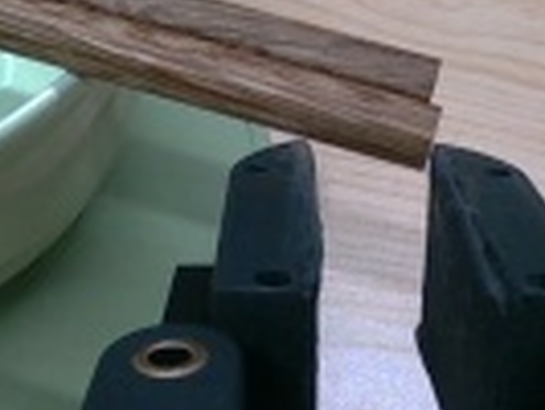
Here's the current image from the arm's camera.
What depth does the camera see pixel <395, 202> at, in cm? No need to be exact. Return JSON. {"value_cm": 19}
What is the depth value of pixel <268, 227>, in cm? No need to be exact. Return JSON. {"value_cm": 9}
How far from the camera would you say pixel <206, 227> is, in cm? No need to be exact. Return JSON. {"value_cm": 18}
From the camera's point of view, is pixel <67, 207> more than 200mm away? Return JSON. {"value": false}
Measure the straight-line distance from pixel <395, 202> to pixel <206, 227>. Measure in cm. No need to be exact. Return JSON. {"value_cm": 4}
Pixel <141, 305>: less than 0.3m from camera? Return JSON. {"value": true}
